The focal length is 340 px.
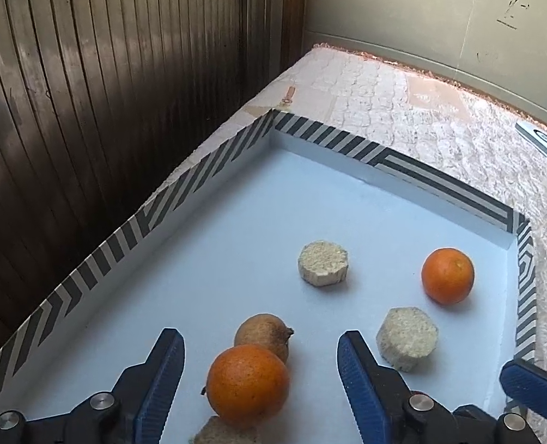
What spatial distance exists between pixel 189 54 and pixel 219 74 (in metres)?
0.108

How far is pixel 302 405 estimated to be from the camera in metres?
0.139

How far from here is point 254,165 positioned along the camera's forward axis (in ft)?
0.862

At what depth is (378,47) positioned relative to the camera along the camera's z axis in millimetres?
685

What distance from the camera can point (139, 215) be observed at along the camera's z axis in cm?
17.4

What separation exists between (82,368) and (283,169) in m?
0.199

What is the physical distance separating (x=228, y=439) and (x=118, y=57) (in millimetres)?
348

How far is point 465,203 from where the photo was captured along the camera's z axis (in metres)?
0.225

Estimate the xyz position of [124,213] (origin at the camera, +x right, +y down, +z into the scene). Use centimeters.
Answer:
(-18.3, -1.4, 38.5)

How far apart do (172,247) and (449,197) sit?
0.201 m

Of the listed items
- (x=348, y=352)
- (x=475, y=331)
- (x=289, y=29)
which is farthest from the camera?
(x=289, y=29)

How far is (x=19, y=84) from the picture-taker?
0.628ft

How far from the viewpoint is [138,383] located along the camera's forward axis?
7.8 centimetres

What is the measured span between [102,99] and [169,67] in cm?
12.7

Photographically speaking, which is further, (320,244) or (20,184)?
(20,184)

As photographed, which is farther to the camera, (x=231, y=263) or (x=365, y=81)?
(x=365, y=81)

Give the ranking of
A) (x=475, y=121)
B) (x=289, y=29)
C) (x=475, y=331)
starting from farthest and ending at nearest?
1. (x=289, y=29)
2. (x=475, y=121)
3. (x=475, y=331)

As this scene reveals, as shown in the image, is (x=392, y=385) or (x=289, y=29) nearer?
(x=392, y=385)

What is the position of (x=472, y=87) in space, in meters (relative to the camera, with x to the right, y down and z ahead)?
(0.383, -0.270, 0.532)

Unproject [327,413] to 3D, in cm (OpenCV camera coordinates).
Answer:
(2.6, 8.9, 13.7)

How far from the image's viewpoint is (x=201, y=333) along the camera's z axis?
16.3 centimetres

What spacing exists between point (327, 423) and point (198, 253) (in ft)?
0.399

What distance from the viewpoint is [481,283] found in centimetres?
19.8
